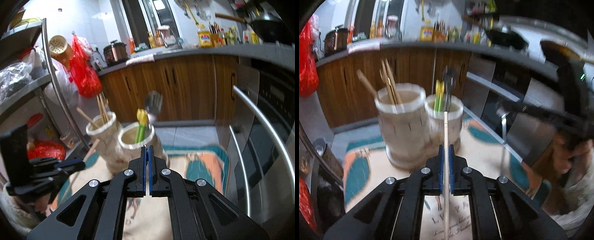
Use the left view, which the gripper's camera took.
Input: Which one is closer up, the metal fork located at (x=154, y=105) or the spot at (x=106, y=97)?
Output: The metal fork located at (x=154, y=105).
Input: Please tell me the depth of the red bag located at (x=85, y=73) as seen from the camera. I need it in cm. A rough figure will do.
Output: 85 centimeters.
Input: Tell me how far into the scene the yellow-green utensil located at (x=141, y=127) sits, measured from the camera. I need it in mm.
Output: 262 millimeters.
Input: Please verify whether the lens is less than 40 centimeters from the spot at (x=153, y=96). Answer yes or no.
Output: Yes.
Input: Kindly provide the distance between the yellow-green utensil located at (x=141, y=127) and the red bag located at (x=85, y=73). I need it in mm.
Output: 922 millimeters.
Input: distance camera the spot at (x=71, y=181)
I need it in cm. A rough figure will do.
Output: 29 centimeters.
